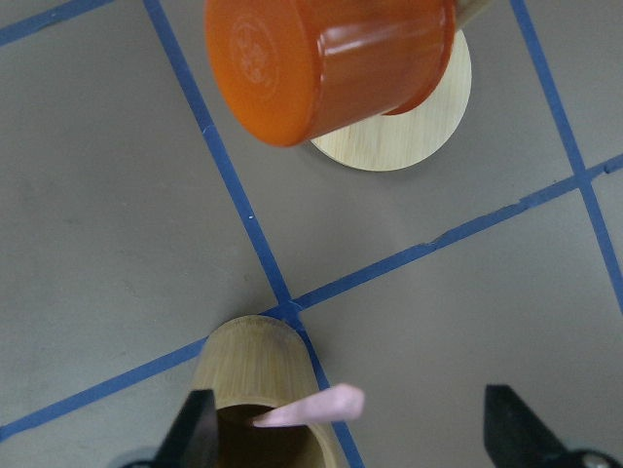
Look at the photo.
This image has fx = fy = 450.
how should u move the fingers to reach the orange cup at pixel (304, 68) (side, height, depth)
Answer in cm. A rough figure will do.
2 left / 11 up / 1 back

